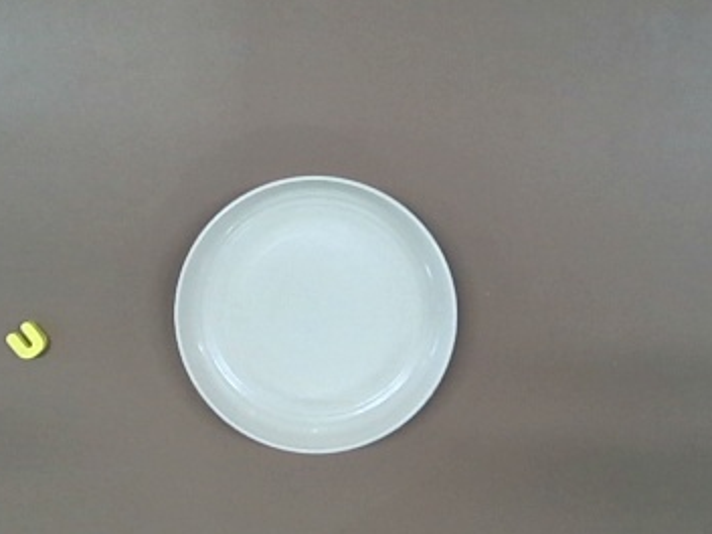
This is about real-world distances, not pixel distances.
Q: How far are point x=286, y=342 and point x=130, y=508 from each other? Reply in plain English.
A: The actual distance between point x=286, y=342 and point x=130, y=508 is close to 18.0cm.
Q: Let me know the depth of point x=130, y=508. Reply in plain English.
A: Point x=130, y=508 lies at roughly 59.3cm from the camera.
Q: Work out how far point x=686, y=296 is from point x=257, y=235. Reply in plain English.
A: The distance separating point x=686, y=296 and point x=257, y=235 is roughly 31.4cm.
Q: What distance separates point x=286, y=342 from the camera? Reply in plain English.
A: The estimated depth of point x=286, y=342 from the camera is 57.3cm.
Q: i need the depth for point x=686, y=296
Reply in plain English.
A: The distance from the camera to point x=686, y=296 is 57.5cm.
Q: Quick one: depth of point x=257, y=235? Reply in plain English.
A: The camera is separated from point x=257, y=235 by 56.1cm.
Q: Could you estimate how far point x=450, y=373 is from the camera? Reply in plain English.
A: Point x=450, y=373 has a depth from the camera of 58.0cm.
